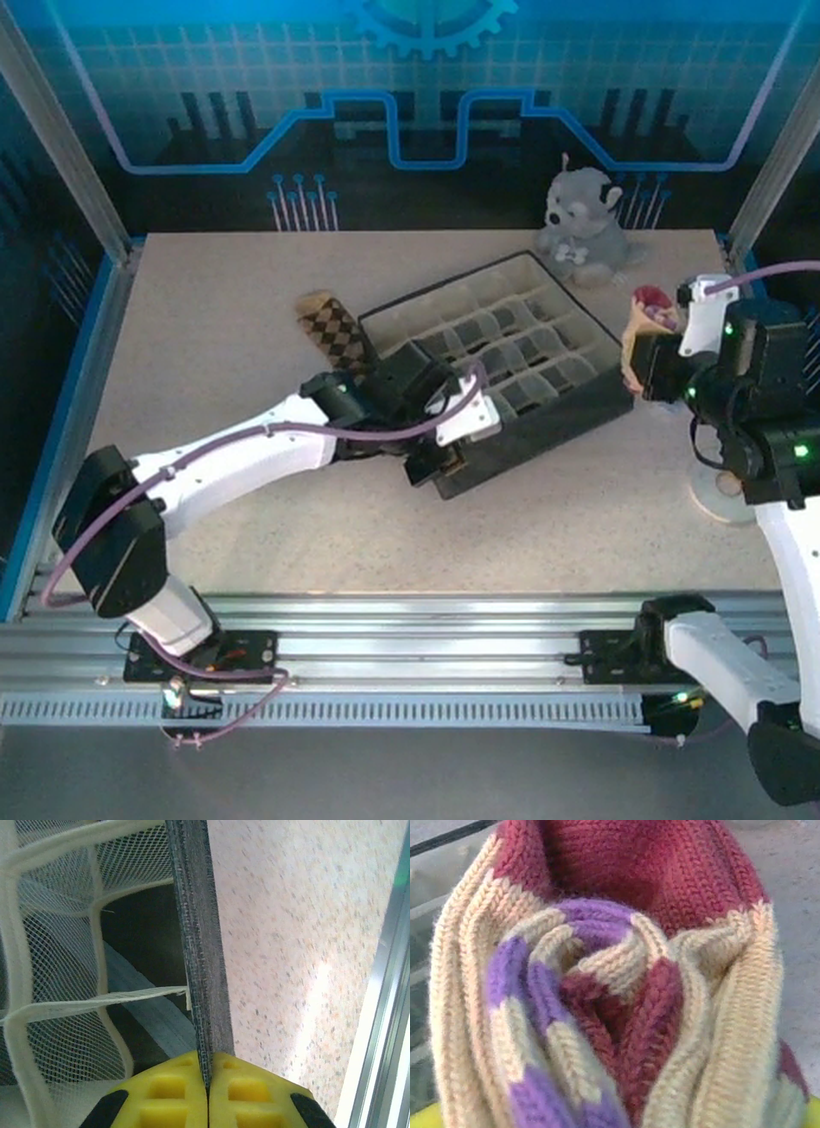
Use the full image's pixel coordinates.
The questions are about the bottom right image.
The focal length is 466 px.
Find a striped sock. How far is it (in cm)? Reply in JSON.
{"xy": [609, 977], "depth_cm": 7.3}
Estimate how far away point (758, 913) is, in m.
0.078
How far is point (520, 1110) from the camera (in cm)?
5.4
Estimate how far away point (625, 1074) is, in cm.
6.5
